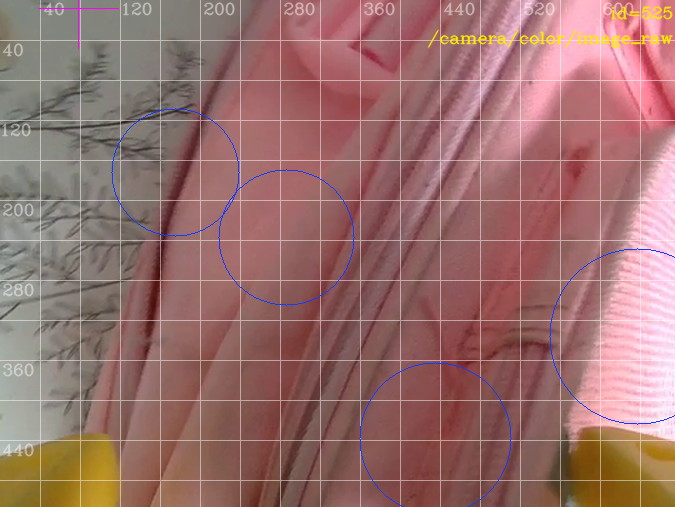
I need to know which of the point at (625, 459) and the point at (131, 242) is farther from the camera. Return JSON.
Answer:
{"answer": "point at (131, 242)"}
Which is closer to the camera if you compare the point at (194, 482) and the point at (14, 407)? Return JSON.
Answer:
{"answer": "point at (194, 482)"}
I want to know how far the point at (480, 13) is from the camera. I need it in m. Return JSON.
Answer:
{"answer_m": 0.106}
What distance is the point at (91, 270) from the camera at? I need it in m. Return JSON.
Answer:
{"answer_m": 0.152}
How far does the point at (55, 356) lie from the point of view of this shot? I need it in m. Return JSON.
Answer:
{"answer_m": 0.148}
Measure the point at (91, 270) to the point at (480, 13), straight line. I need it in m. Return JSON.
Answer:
{"answer_m": 0.119}
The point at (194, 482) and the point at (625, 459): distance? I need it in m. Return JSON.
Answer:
{"answer_m": 0.068}
